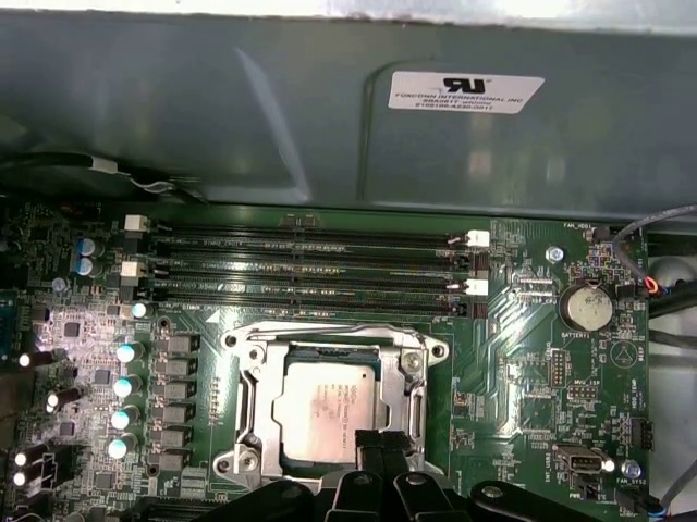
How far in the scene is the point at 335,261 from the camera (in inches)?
7.74

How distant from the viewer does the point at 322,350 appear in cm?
19.3

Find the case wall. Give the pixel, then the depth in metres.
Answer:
[328,110], 0.103 metres

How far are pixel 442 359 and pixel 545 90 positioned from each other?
131mm

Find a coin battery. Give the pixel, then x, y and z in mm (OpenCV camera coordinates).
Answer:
(586, 308), at (106, 18, 190)

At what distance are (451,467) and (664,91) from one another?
164 mm

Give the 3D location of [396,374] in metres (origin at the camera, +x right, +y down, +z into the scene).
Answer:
(0.021, 0.047, 0.187)

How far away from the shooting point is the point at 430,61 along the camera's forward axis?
3.11 inches

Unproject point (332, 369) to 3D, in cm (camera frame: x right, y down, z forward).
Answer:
(-0.7, 4.4, 18.7)

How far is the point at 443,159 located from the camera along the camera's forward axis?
0.439ft

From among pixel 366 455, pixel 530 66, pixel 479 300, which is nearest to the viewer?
pixel 530 66

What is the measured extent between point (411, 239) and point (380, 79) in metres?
0.114

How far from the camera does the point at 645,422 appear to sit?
0.187 meters

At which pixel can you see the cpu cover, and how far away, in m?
(328, 352), 0.193 m

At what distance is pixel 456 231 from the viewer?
19.8 cm

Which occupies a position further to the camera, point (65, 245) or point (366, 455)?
point (65, 245)

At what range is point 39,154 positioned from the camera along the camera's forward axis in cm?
14.4

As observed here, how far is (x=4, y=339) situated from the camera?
194 millimetres

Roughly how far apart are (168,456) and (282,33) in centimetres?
18.0

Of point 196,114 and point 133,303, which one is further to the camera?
point 133,303
